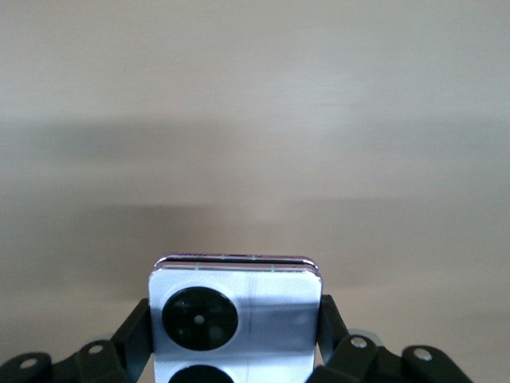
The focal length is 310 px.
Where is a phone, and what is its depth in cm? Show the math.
Pixel: (234, 317)
Endpoints: (151, 317), (317, 317)
Size in the image = 317 - 151 = 166 px
Real size ≈ 7.4 cm
Depth = focal length · real size / size in the image = 310 · 7.4 / 166 = 13.8 cm
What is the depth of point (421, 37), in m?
0.256
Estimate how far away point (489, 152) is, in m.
0.287
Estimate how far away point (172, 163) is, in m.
0.260
